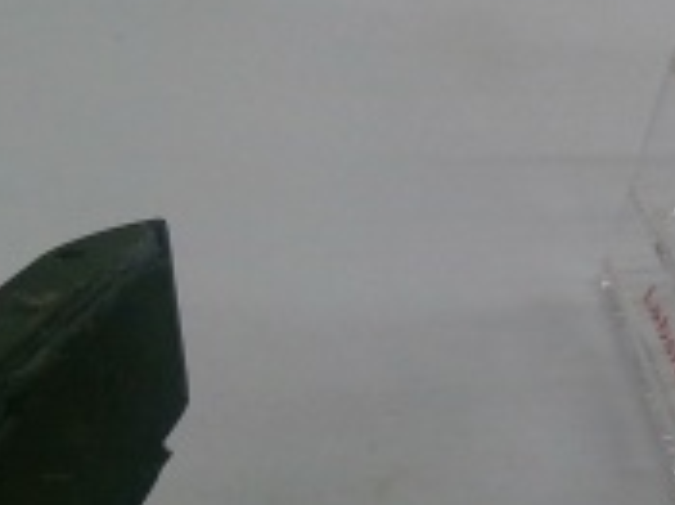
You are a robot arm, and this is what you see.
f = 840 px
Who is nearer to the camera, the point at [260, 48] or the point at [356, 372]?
The point at [356, 372]
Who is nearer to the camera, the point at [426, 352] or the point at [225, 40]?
The point at [426, 352]
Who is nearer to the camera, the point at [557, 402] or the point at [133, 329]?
The point at [133, 329]
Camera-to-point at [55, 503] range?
Approx. 2.8 inches
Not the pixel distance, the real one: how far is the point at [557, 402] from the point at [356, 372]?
Approx. 1.9 inches
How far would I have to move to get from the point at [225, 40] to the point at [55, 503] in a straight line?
Approx. 9.4 inches
